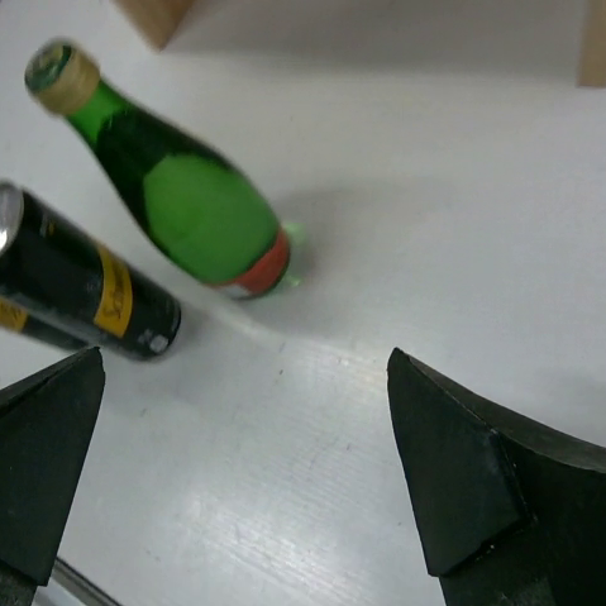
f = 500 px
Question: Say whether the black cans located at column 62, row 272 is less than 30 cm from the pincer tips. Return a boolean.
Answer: true

